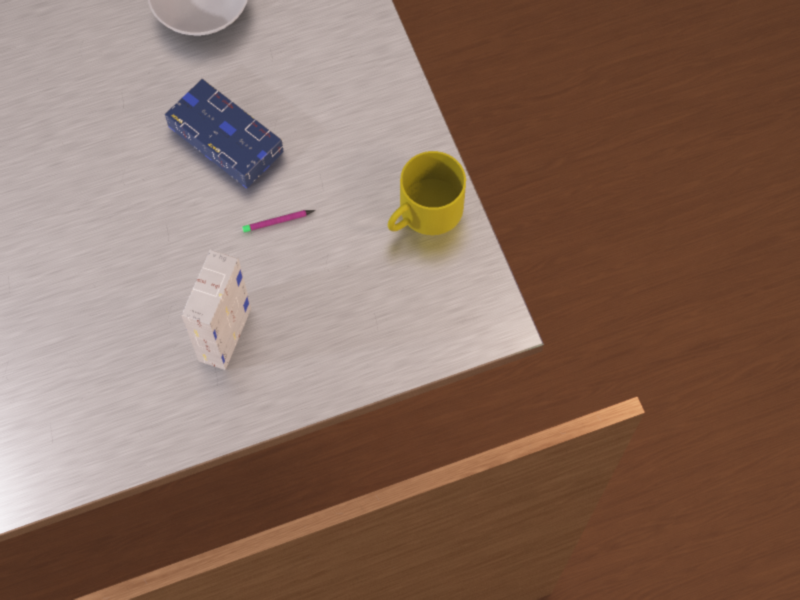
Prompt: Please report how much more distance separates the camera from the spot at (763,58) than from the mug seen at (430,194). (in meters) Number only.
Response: 1.01

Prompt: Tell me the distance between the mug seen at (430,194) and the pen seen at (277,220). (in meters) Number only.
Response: 0.22

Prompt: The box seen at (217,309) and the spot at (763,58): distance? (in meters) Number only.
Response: 1.69

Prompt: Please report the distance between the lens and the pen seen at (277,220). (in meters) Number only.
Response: 1.97

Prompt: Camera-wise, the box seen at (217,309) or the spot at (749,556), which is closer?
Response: box seen at (217,309)

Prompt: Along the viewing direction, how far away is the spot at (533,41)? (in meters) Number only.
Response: 3.01

